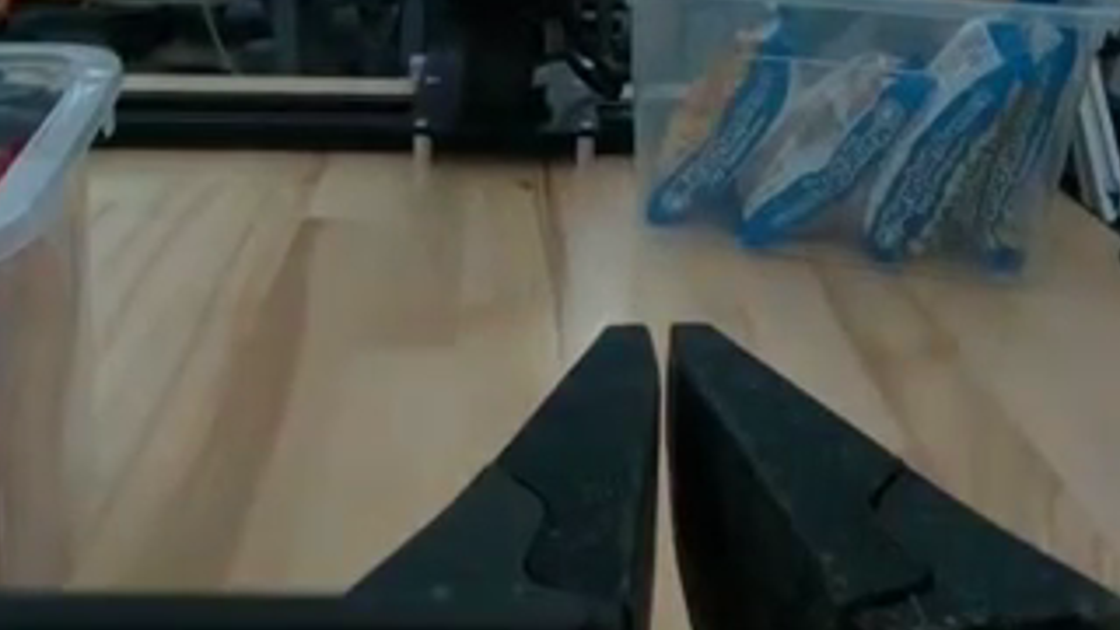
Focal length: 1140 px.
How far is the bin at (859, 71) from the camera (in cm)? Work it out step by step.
Physical size ≈ 22.8 cm
Opposite edges: (635, 78), (1077, 121)
Apparent size = √((1077 - 635)² + (121 - 78)²) = 444 px
Depth = focal length · physical size / apparent size = 1140 · 22.8 / 444 = 58.5 cm
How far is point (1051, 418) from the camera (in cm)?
46.9
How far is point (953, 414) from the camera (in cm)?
47.0
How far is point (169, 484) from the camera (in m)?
0.406
